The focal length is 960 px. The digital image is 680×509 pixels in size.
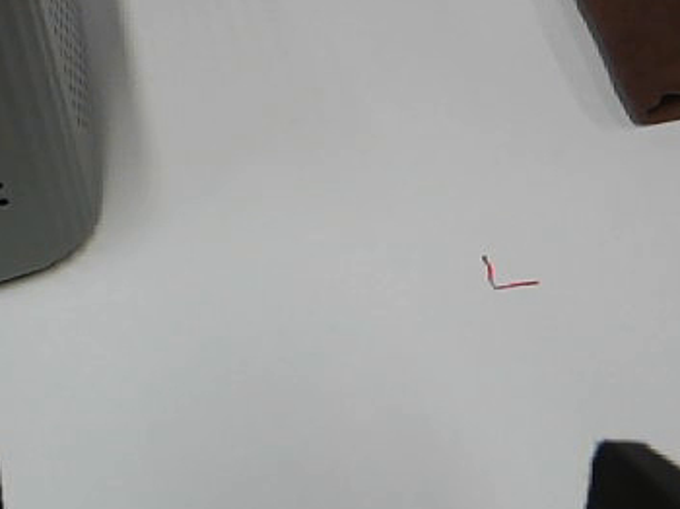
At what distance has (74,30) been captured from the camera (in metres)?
0.469

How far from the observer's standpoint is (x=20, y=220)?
428 mm

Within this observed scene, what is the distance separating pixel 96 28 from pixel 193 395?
0.923 feet

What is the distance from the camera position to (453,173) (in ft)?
1.665

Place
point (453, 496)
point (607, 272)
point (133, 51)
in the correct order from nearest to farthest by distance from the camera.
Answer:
point (453, 496) → point (607, 272) → point (133, 51)

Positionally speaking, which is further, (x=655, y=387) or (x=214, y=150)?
(x=214, y=150)

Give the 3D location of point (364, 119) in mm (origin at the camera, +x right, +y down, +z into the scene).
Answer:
(13, -75, 535)

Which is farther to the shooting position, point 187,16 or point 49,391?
point 187,16

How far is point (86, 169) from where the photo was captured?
1.492 ft

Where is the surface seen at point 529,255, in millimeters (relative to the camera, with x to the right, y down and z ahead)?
(92, 1, 470)

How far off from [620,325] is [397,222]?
0.384 feet

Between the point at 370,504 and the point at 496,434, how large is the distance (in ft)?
0.205

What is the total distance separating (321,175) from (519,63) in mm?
146

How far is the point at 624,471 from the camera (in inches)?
4.28

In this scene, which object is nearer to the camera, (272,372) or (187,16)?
(272,372)

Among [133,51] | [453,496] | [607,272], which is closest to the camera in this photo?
[453,496]

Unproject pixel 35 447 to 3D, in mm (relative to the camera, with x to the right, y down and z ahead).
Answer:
(-129, 82, 401)

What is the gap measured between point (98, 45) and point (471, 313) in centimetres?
29.3

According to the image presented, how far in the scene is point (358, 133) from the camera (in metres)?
0.528

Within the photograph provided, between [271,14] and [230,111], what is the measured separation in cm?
9.3

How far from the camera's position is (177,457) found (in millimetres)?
398

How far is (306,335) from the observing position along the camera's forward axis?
43.9 centimetres

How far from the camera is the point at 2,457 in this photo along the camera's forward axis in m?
0.398
